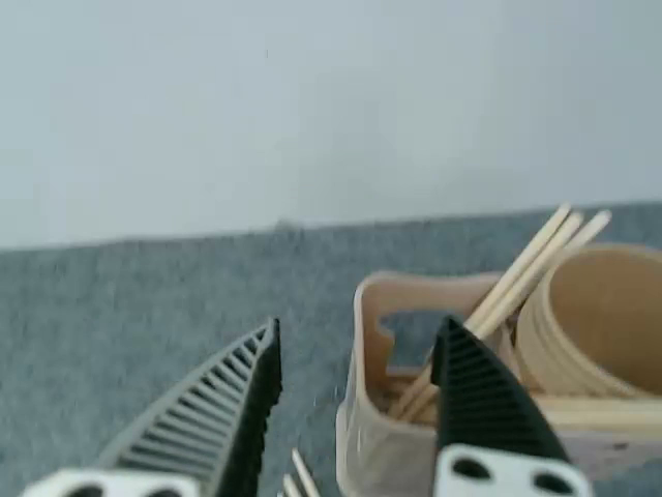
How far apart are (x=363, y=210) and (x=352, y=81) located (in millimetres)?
137

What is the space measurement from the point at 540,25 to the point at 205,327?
13.17 inches

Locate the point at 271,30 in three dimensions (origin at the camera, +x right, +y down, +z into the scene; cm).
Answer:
(-3.9, -14.1, 30.2)

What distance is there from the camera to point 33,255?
1.369 ft

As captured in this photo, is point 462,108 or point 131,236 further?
point 131,236

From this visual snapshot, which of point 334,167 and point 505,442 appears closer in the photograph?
point 505,442

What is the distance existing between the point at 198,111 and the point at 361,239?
191 millimetres

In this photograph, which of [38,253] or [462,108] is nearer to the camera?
[462,108]

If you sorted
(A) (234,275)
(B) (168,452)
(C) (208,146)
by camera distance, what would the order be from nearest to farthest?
(B) (168,452) → (C) (208,146) → (A) (234,275)

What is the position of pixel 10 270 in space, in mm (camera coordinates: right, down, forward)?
(-278, 19, 406)

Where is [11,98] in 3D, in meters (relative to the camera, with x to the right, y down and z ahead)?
(-0.211, -0.099, 0.308)

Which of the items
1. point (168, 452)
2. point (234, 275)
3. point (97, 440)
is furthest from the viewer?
point (234, 275)

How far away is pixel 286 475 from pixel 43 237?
28.7 centimetres

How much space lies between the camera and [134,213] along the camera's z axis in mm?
406

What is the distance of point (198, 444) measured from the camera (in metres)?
0.081

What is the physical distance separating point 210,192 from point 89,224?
0.358 ft

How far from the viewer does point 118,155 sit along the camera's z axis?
1.177 ft

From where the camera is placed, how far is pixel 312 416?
13.29 inches

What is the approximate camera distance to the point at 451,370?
102mm

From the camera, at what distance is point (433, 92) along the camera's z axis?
357mm

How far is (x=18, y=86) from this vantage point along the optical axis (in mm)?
303

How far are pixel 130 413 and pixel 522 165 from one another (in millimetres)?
385

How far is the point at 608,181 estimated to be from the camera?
0.462 metres
